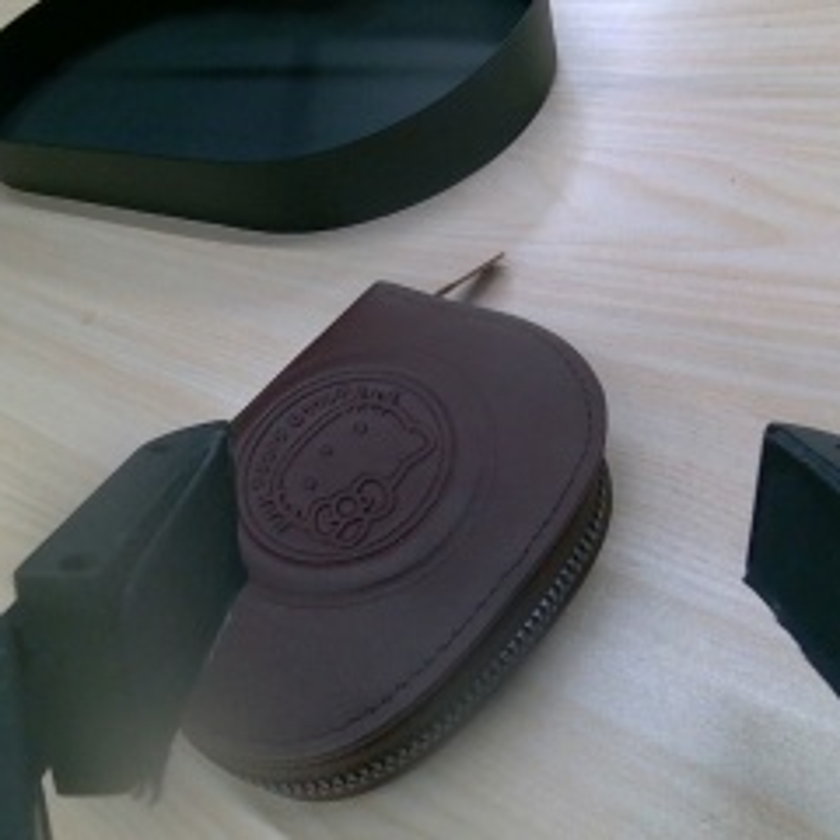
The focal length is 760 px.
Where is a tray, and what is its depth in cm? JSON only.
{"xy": [267, 113], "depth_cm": 30.8}
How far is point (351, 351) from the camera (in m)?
0.179
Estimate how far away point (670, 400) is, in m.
0.178
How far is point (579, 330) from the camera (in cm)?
19.8
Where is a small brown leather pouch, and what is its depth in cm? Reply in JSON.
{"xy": [421, 481], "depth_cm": 15.1}
